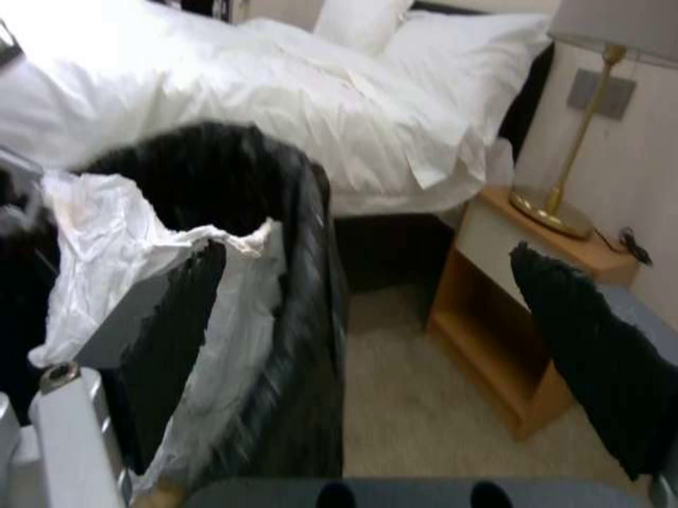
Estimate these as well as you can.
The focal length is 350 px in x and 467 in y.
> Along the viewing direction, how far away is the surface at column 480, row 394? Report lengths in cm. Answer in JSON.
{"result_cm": 108.5}
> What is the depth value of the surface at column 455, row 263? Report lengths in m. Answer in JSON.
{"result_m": 1.139}
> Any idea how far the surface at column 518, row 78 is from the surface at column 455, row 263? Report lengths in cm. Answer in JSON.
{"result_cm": 55.1}
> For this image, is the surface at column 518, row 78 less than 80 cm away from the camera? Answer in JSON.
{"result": false}
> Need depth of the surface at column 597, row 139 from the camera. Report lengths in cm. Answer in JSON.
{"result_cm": 112.0}
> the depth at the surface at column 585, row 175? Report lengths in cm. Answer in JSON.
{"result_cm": 114.8}
